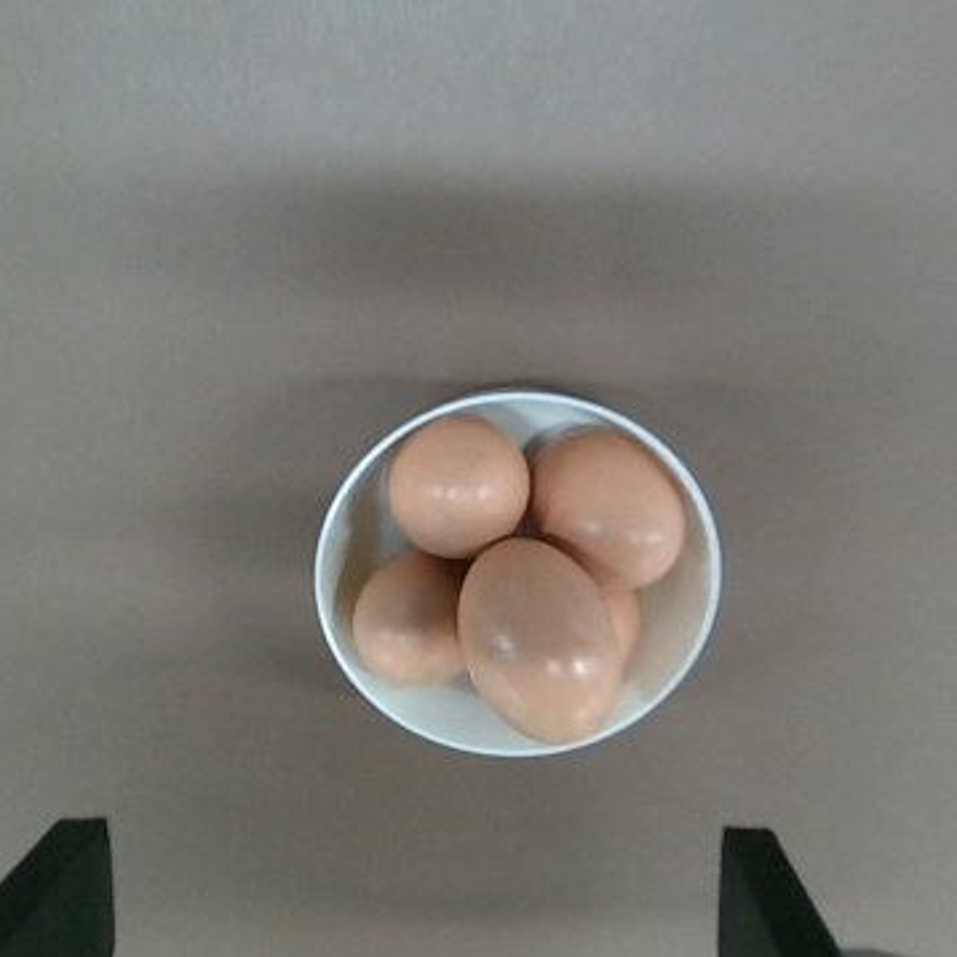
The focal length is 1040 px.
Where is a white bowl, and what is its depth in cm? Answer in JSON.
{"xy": [447, 715], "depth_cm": 32.8}
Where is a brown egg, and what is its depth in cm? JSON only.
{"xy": [543, 653], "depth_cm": 28.4}
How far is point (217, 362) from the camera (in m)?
0.327
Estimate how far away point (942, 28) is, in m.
0.299
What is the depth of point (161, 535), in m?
0.347
